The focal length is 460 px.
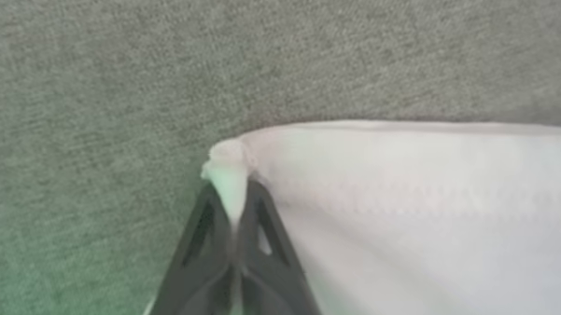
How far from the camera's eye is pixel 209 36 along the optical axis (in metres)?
0.110

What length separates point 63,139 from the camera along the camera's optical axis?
0.348ft

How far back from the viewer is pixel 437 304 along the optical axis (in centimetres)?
10.0

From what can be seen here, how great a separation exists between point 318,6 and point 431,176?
0.160 feet

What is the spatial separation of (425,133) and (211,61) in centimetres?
5.2

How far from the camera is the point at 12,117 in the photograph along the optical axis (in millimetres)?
104

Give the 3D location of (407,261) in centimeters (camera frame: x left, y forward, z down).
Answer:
(-2.6, 10.0, 2.1)

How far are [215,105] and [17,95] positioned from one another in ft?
0.157

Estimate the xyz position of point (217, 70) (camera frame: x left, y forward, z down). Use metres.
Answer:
(0.015, 0.111, -0.021)

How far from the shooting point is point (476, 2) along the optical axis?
4.63 inches

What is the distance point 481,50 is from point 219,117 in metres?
0.068

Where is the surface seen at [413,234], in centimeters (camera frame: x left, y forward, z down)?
(-2.8, 10.0, 1.6)

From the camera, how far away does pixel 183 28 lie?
0.110m

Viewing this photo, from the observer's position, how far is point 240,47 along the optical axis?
0.111 metres

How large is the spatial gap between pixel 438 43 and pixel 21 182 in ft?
0.353

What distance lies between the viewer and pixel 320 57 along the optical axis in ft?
0.373

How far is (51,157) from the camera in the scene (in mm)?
106
